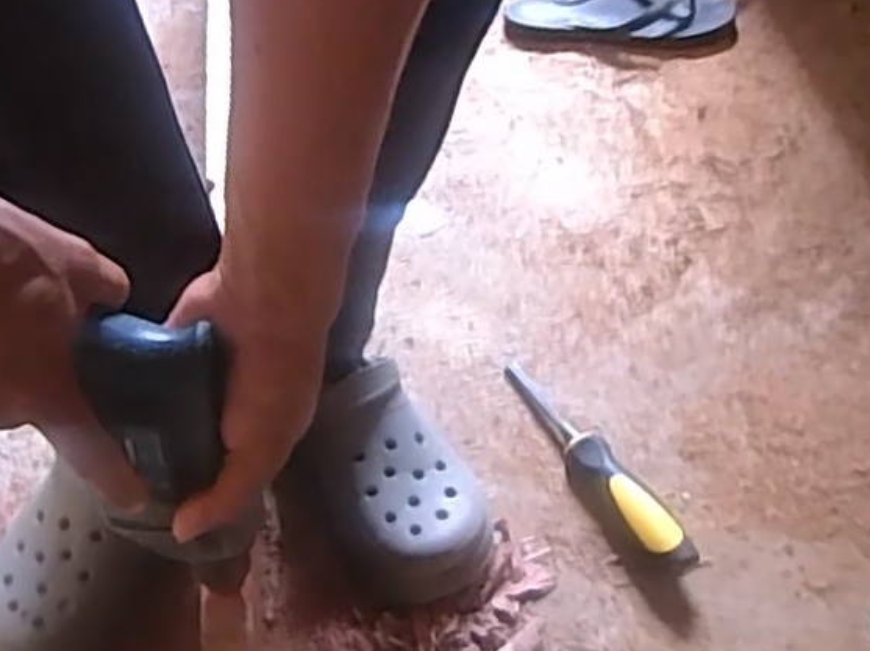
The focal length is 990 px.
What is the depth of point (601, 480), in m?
0.761
